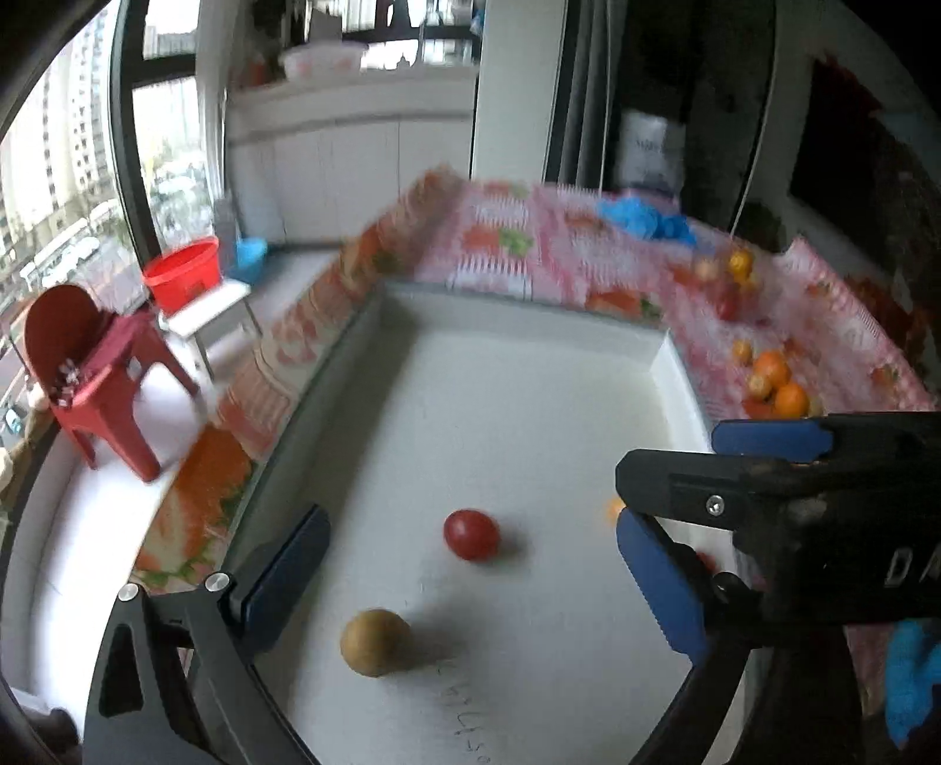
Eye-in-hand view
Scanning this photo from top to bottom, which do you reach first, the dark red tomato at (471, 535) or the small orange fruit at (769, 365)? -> The small orange fruit
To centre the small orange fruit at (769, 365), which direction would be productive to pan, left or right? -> Right
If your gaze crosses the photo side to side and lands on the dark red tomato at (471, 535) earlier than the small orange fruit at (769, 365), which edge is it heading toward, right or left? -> Right
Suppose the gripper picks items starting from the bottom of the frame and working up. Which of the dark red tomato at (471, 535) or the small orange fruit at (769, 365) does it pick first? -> The dark red tomato
